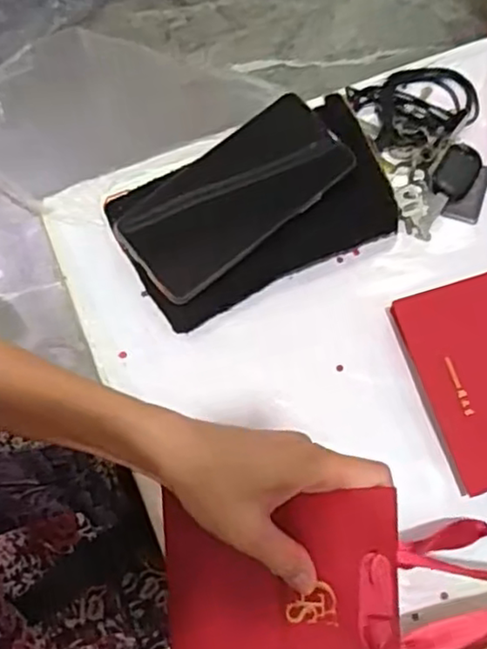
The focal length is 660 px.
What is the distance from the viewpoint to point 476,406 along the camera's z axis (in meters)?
0.43

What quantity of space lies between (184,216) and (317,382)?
0.15 m

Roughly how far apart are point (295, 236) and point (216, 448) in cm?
19.1

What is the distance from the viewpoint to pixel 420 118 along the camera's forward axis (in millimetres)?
516

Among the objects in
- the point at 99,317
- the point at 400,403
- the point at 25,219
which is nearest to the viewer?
the point at 400,403

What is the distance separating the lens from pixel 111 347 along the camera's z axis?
0.48 metres

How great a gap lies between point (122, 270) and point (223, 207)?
8.8 centimetres

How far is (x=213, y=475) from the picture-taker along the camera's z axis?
0.35 m

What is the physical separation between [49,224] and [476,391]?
0.33 m

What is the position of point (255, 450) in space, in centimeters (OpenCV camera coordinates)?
(0.7, 6.9, 35.4)

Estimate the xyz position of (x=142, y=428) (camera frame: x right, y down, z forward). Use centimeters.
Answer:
(-5.2, 5.6, 35.2)

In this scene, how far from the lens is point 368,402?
44.9 centimetres

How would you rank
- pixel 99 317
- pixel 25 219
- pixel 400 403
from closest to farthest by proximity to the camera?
pixel 400 403, pixel 99 317, pixel 25 219

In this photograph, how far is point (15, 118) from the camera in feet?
2.10

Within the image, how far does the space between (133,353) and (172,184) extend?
4.95 inches

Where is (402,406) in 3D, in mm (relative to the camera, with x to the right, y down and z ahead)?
(110, 57, 444)

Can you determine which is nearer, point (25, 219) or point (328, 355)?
point (328, 355)

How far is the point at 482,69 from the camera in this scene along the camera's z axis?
1.771 ft

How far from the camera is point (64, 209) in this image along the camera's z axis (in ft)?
1.67

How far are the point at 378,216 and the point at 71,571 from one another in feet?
1.15

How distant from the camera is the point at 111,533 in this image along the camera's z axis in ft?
1.69

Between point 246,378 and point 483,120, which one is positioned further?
point 483,120
